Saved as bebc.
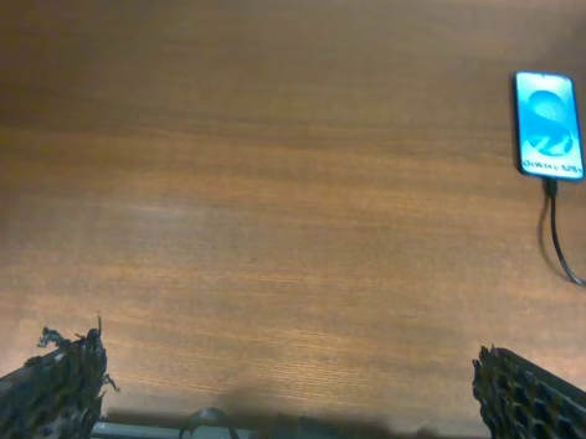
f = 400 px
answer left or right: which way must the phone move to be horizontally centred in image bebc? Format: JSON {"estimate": "left"}
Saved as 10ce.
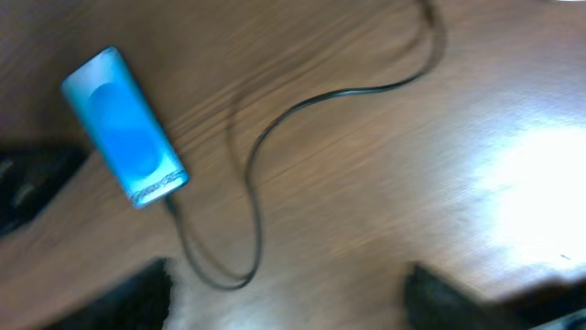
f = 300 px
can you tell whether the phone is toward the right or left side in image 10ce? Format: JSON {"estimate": "left"}
